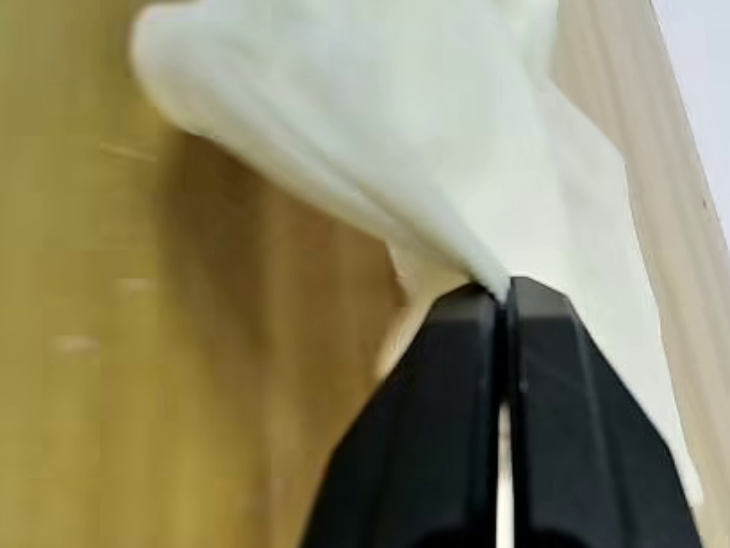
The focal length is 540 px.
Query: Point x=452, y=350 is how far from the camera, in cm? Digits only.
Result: 6.9
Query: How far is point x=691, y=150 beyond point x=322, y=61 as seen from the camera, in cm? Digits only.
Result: 44.6
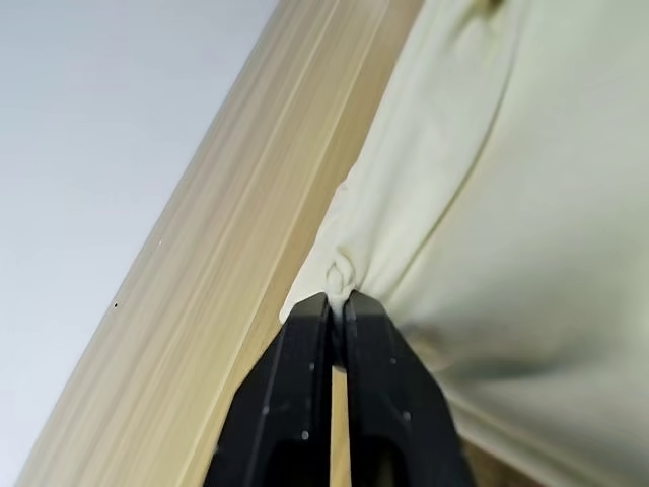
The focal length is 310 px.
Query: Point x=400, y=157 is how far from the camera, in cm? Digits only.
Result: 11.0
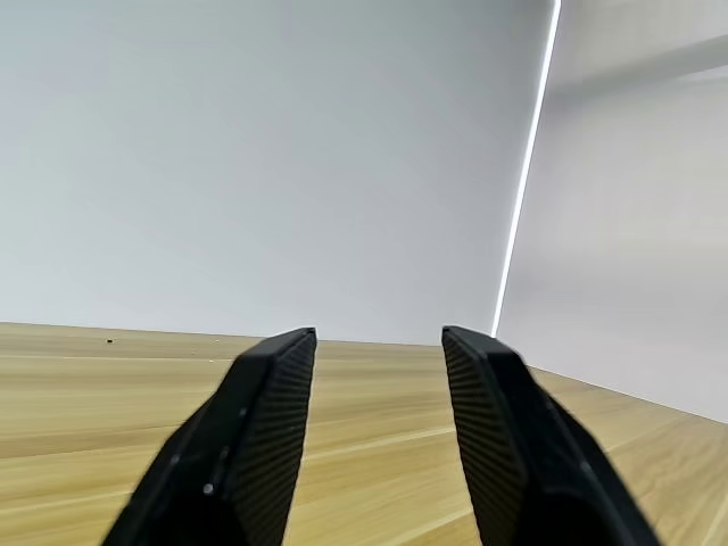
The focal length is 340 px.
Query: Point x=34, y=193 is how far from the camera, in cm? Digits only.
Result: 49.2
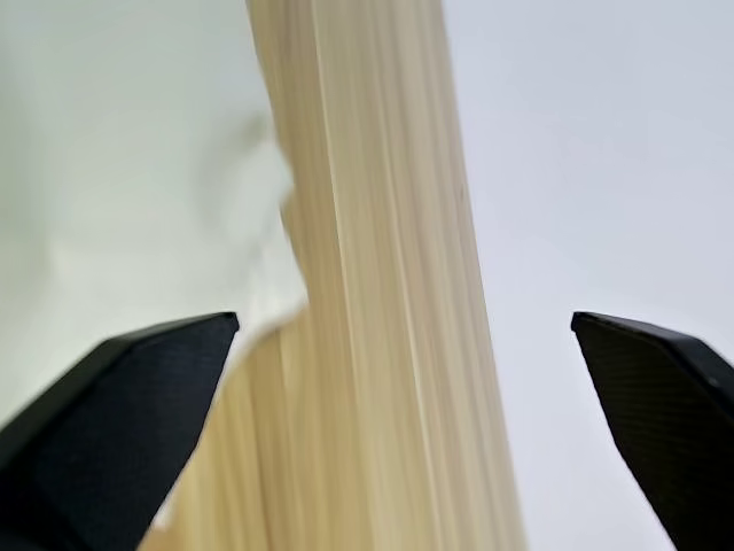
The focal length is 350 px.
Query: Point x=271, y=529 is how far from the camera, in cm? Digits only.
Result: 18.9
